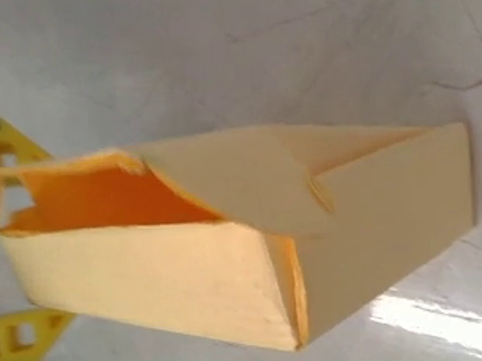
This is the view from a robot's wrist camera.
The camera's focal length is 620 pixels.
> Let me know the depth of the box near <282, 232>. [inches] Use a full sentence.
From the lens, the box near <282, 232> is about 5.4 inches away.
